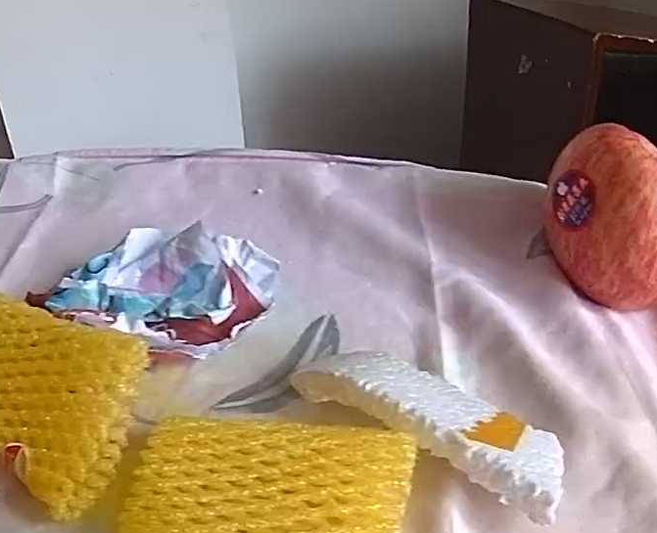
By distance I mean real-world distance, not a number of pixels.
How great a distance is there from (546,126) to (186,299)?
532 millimetres

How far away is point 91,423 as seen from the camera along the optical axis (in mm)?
160

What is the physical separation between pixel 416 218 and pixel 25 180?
229mm

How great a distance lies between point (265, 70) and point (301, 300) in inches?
31.17

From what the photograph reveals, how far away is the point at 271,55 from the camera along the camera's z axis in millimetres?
953

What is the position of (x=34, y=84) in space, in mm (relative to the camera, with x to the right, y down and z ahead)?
(-297, -211, 574)

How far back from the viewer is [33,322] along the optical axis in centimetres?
18.2

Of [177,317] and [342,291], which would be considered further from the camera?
[342,291]

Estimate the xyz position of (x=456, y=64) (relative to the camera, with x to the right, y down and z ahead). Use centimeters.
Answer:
(27.0, -41.2, 115.2)

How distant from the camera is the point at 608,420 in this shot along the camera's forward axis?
202 mm

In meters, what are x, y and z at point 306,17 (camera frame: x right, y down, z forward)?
(-0.015, -0.419, 0.951)

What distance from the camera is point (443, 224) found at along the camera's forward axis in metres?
0.297

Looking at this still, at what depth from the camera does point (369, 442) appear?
0.171 meters

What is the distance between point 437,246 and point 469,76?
0.491 metres

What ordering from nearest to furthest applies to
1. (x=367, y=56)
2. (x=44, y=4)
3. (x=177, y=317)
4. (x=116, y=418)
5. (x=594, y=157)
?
1. (x=116, y=418)
2. (x=177, y=317)
3. (x=594, y=157)
4. (x=44, y=4)
5. (x=367, y=56)

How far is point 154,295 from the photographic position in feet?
0.750

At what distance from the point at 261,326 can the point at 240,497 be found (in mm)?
93

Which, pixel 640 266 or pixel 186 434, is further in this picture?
pixel 640 266

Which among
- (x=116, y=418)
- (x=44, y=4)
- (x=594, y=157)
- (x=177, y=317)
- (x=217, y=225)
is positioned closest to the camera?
(x=116, y=418)

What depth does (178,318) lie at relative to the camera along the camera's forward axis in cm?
22.4

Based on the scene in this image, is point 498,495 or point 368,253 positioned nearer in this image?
point 498,495

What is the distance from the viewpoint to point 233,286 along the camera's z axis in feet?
0.783

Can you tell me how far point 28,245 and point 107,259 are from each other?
80mm
